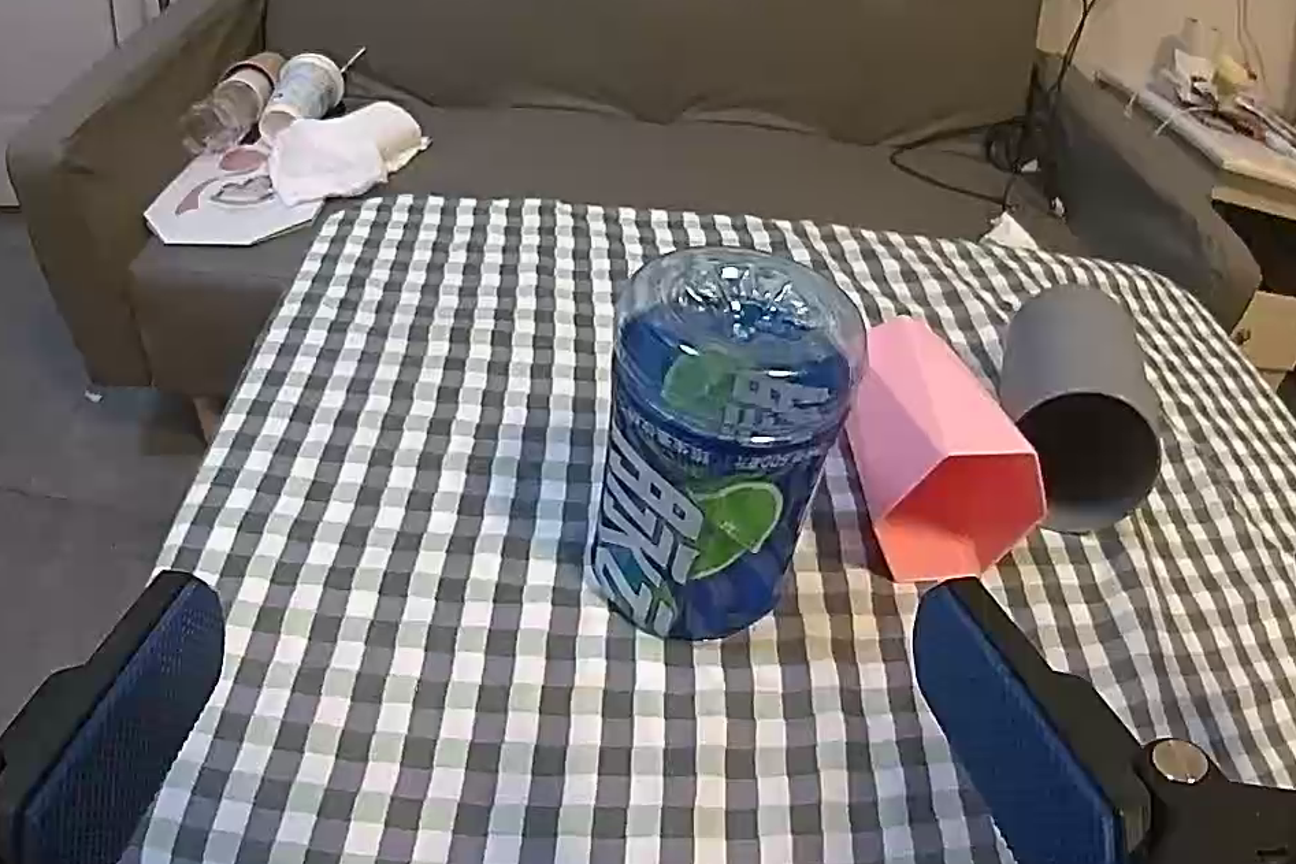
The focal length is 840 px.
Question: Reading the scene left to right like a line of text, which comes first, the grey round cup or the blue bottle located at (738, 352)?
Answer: The blue bottle.

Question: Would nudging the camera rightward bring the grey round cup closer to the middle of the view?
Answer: Yes.

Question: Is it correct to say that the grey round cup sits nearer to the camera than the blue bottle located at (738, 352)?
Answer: No.

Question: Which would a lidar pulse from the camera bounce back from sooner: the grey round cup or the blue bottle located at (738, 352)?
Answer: The blue bottle.

